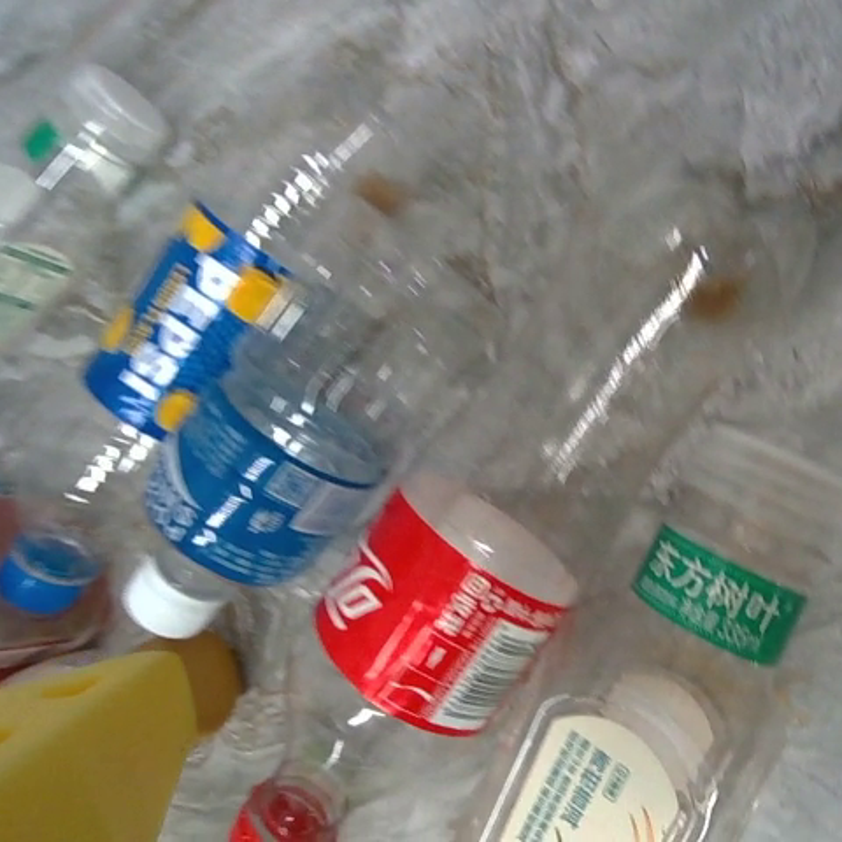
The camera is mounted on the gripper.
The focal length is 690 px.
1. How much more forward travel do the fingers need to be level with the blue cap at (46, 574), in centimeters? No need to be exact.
Roughly 14cm.
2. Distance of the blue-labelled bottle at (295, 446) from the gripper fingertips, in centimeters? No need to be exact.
Looks like 13cm.
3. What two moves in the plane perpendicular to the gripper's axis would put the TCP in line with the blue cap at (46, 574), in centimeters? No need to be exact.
Move 18cm to the left and 9cm down.
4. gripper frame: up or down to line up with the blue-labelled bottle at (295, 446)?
You'd move down.
